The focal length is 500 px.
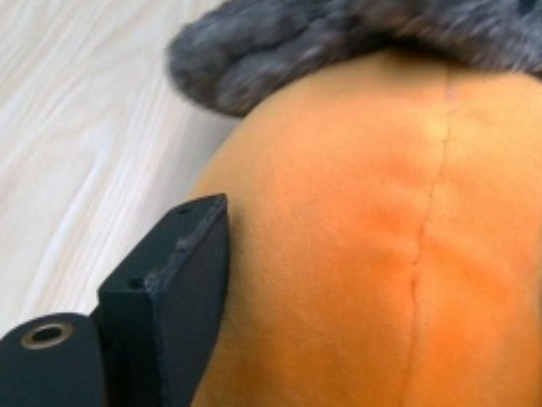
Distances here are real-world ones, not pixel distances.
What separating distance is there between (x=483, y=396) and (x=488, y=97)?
2.20 inches

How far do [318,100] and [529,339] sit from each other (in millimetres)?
59

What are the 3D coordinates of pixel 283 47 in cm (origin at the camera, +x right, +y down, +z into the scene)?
(0.3, -3.8, 12.2)

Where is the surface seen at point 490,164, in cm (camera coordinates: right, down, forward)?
(4.0, -0.7, 8.6)

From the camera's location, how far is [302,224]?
90 millimetres

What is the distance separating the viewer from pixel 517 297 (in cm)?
8.1

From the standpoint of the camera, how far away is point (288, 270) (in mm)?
89

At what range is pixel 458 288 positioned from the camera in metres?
0.080

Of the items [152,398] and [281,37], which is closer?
[152,398]

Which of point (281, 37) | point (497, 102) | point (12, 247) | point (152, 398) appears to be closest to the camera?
point (152, 398)

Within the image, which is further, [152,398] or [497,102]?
[497,102]

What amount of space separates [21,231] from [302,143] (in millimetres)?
149

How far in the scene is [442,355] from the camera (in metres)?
0.078

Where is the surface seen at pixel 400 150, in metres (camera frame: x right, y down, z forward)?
(0.023, -0.010, 0.088)

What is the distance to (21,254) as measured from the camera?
199mm

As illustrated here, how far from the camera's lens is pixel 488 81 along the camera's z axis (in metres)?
0.102

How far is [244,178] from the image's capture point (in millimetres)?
101

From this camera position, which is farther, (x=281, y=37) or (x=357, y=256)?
(x=281, y=37)

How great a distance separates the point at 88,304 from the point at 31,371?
0.131 meters

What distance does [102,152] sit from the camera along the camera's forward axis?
0.731 ft

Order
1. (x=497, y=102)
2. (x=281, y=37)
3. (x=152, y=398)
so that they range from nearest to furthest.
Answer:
1. (x=152, y=398)
2. (x=497, y=102)
3. (x=281, y=37)

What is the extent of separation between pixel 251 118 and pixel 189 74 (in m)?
0.040
